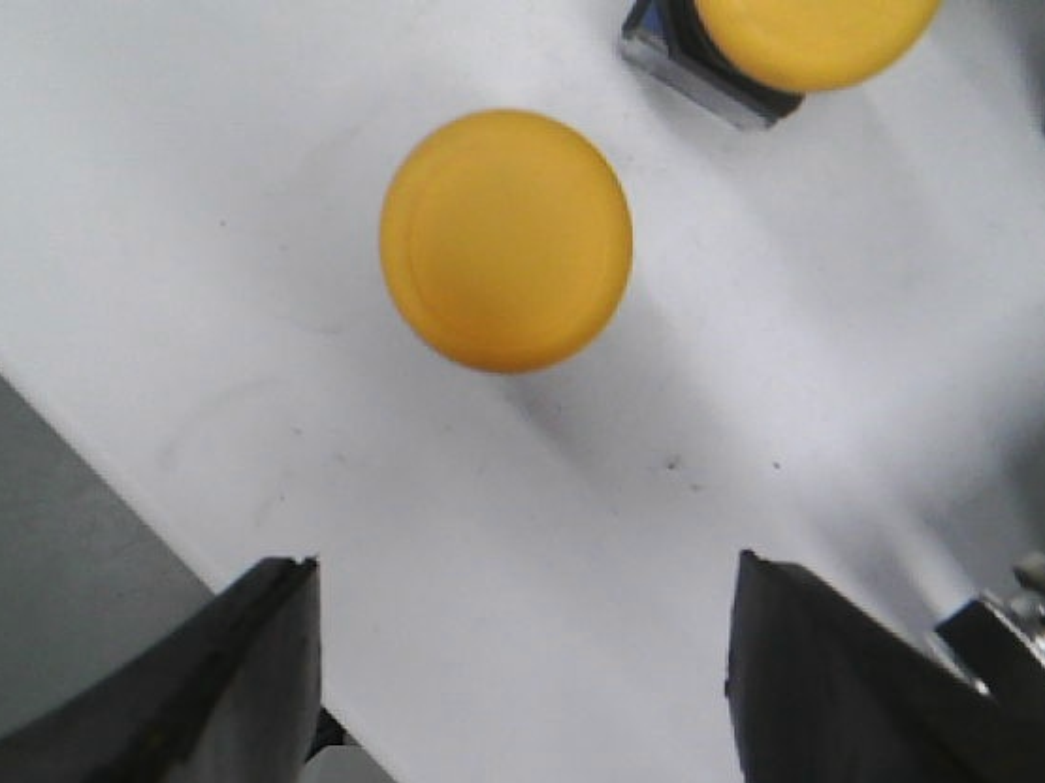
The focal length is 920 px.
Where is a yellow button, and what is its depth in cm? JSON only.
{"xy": [503, 221], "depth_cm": 13.5}
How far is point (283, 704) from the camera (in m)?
0.102
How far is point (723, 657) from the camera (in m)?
0.233
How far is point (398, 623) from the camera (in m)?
0.228
